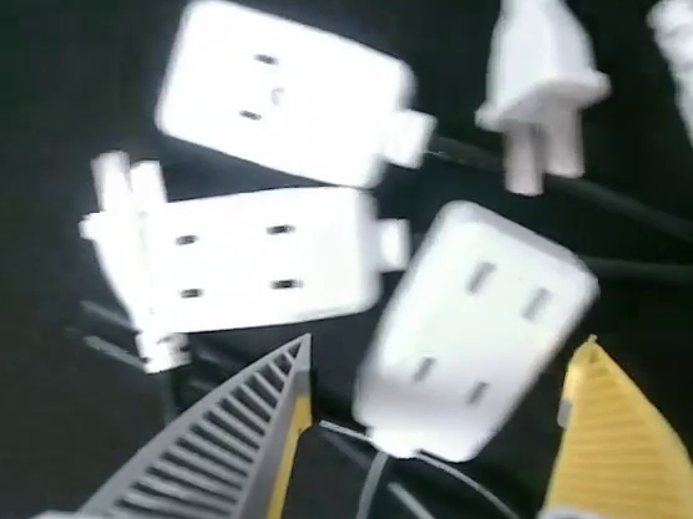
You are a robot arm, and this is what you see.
1. Depth reading at the surface at column 636, row 411?
[A] 60 millimeters [B] 39 millimeters [C] 136 millimeters [D] 90 millimeters
D
2. Depth reading at the white rectangular socket block at column 484, row 285?
[A] 53 millimeters [B] 27 millimeters [C] 13 millimeters [D] 107 millimeters
D
3. Depth reading at the surface at column 107, row 411?
[A] 58 millimeters [B] 95 millimeters [C] 35 millimeters [D] 157 millimeters
D
4. Depth reading at the surface at column 208, row 182?
[A] 350 millimeters [B] 96 millimeters [C] 148 millimeters [D] 228 millimeters
C
5. Depth reading at the surface at column 475, row 23?
[A] 53 millimeters [B] 83 millimeters [C] 131 millimeters [D] 207 millimeters
C
6. Depth reading at the surface at column 692, row 6?
[A] 1045 millimeters [B] 494 millimeters [C] 233 millimeters [D] 110 millimeters
D
